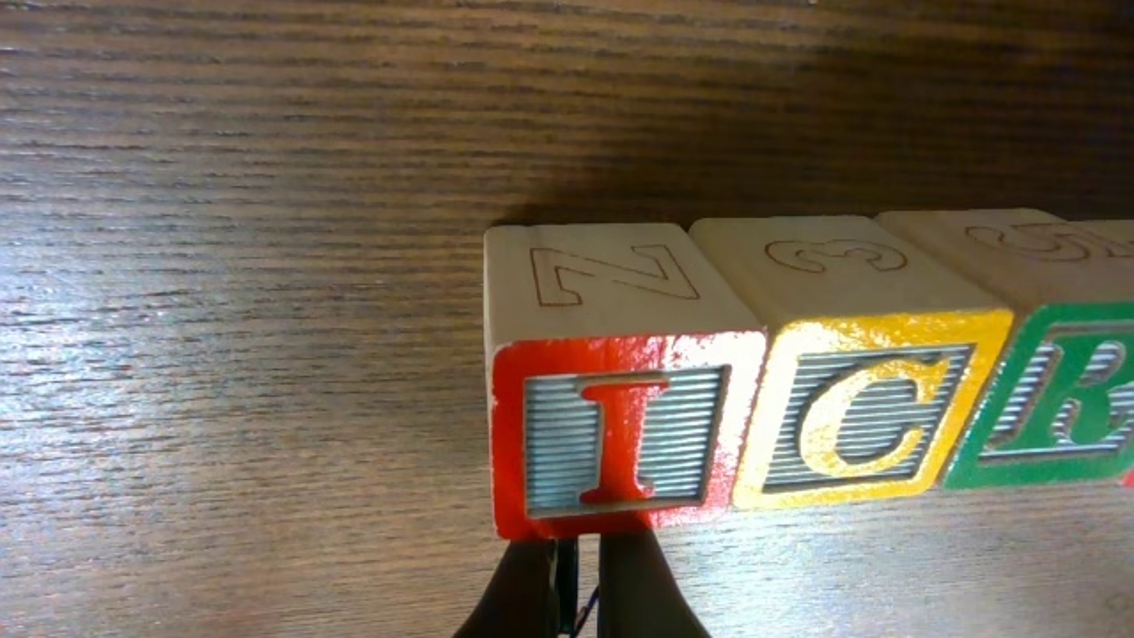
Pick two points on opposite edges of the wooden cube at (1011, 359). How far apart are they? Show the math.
Physical span ≈ 4.1 cm
Edge pixels: (1005, 211), (1017, 482)
Span in the image = √((1017 − 1005)² + (482 − 211)²) = 271 px
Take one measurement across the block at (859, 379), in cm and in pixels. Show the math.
Physical span ≈ 4.0 cm
Edge pixels: (846, 217), (870, 498)
Span in the image = √((870 − 846)² + (498 − 217)²) = 282 px
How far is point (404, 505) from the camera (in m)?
0.109
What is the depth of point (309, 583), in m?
0.116
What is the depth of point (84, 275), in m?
0.079
